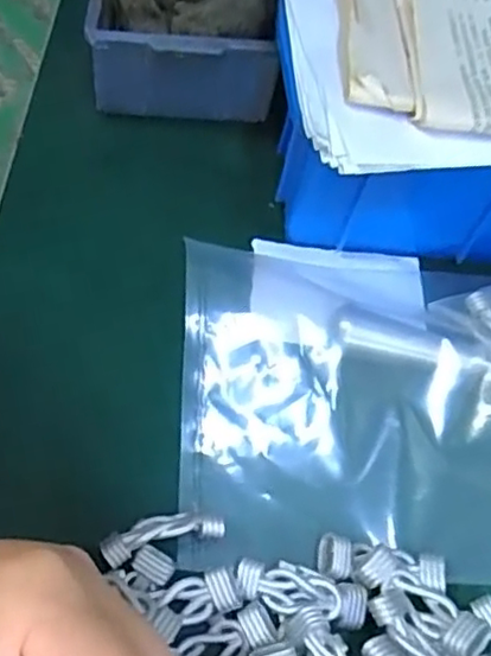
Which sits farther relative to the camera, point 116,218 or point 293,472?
point 116,218

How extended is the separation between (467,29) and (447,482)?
0.174 m

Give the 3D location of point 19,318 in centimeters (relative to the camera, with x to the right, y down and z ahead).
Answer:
(-10.2, -0.4, 30.9)

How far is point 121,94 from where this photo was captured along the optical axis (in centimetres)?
35.2

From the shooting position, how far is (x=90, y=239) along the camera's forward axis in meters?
0.335

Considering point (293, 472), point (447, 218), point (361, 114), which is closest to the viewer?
point (361, 114)

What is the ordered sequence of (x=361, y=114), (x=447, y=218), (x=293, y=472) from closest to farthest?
(x=361, y=114) < (x=293, y=472) < (x=447, y=218)

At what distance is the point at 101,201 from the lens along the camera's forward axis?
13.65 inches

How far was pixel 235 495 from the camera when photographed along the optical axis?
0.279 meters

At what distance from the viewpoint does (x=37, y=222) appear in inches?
13.23

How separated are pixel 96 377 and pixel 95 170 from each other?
11.6cm

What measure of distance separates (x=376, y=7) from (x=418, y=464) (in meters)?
0.175

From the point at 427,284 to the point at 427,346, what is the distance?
0.046 m

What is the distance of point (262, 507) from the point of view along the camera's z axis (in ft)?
0.920

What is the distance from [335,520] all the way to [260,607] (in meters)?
0.048

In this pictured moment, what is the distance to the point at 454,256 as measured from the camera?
0.343 meters

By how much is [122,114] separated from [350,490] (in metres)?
0.219

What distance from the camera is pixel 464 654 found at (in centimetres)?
24.5

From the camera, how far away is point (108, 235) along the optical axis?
0.337m

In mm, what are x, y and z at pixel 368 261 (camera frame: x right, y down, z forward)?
(55, -31, 344)

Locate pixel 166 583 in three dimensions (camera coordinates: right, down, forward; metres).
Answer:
(-0.029, 0.091, 0.255)

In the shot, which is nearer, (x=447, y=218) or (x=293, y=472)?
(x=293, y=472)
